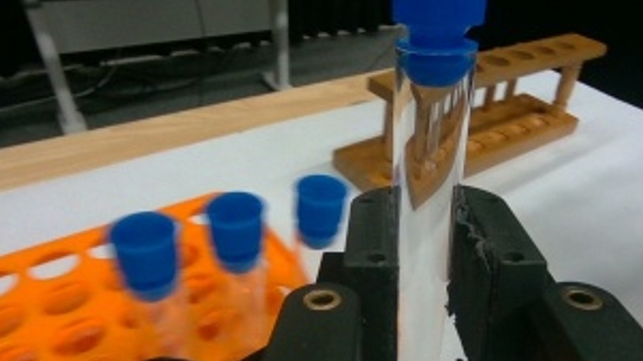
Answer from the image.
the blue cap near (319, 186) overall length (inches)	0.9
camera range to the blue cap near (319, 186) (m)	0.140
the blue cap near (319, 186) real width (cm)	1.3
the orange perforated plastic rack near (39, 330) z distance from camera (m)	0.170
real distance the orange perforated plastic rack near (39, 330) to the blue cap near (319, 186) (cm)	12.3
